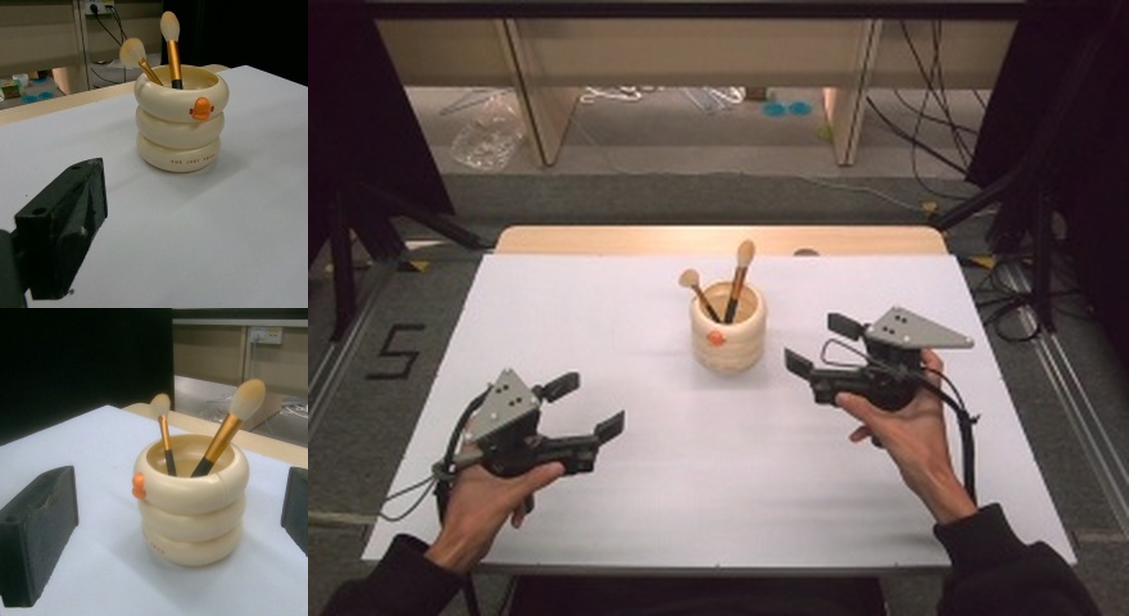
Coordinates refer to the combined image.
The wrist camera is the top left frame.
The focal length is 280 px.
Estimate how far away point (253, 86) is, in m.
0.578
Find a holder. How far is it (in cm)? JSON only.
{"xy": [181, 118], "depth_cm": 27.7}
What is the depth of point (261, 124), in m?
0.443
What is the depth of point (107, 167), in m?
0.325
